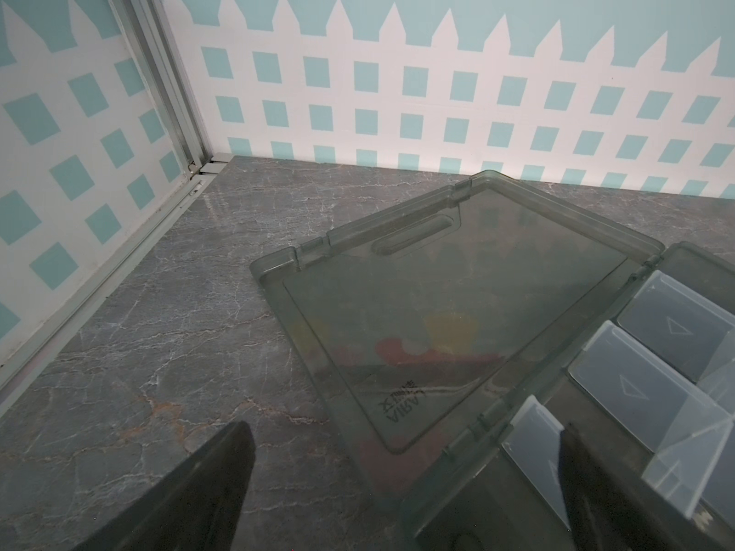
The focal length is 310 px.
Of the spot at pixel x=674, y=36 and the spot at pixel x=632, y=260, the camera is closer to the spot at pixel x=632, y=260.
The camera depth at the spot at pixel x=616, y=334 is 6 in.
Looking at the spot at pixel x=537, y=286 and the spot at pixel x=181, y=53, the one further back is the spot at pixel x=181, y=53.
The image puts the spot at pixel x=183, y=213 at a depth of 13 in.
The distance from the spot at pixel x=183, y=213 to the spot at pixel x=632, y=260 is 17 in.
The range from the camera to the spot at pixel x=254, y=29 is 14 in.
